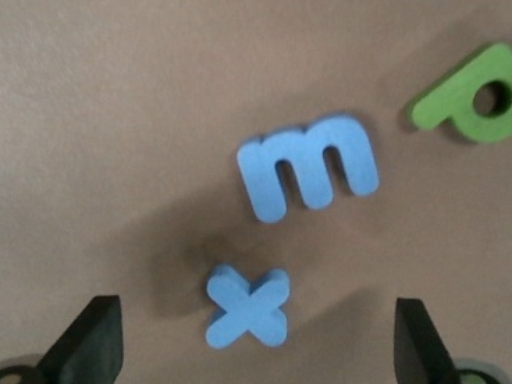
**Question:** Camera-to-small green letter @ (491, 68) range? (in cm)
**Answer:** 14.5

**Question:** What's the distance between the gripper's fingertips and the blue letter @ (301, 146)? (in cm)
**Answer:** 6.2

**Question:** Using the camera on the wrist, should the hand be nudged up or down to point right at the small green letter @ (491, 68)?
**Answer:** up

**Question:** Is the gripper more to the left than the small green letter @ (491, 68) is? True or false?
**Answer:** True.

